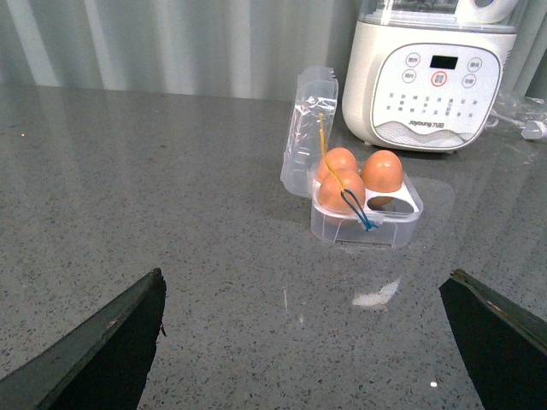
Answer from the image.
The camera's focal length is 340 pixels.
How far does the hand have to reach forward to get level with the white appliance seen at x=428, y=60? Answer: 37.3 centimeters
distance gripper fingertips→the egg seen at x=338, y=157? Answer: 24.4 centimeters
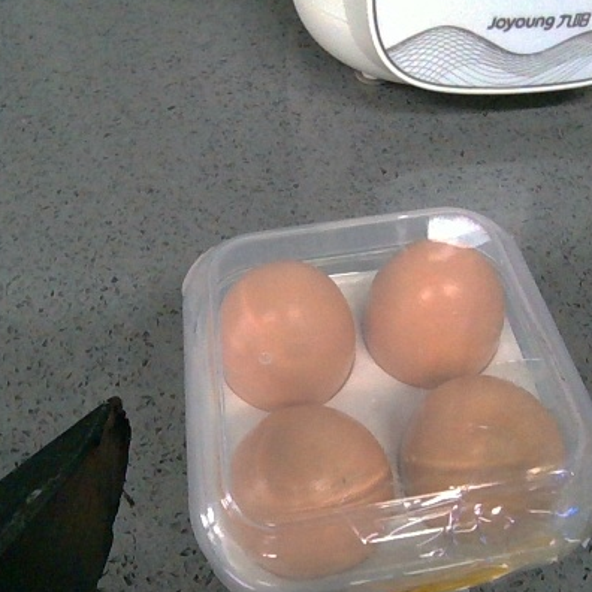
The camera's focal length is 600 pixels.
How far does the hand have to reach forward to get level with the white appliance seen at x=432, y=9? Answer: 19.5 centimeters
distance gripper fingertips→the box seen at x=423, y=540? Answer: 5.0 centimeters
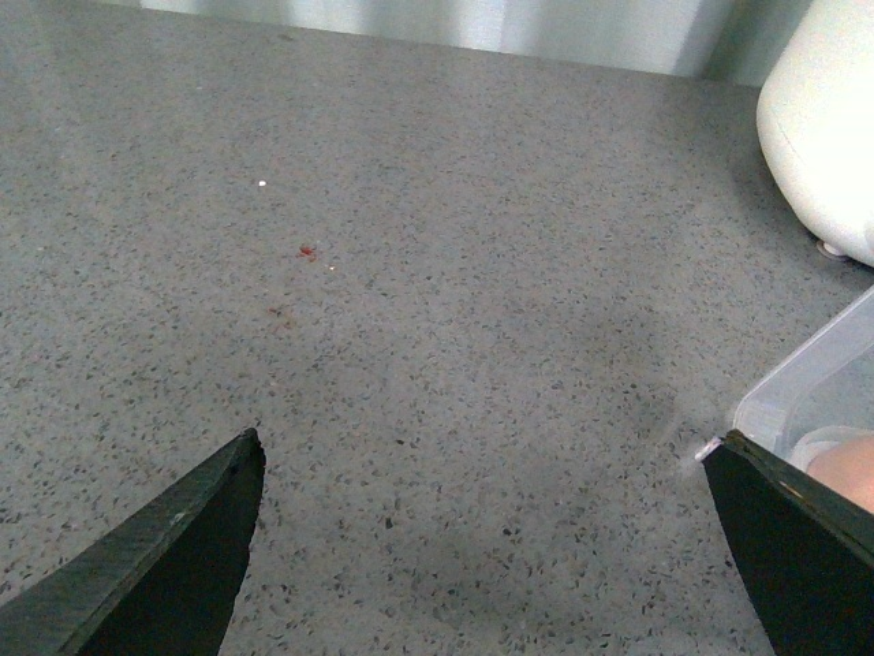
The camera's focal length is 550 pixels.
How far does the hand have to reach forward to get level with the white appliance seen at x=814, y=116? Answer: 23.3 centimeters
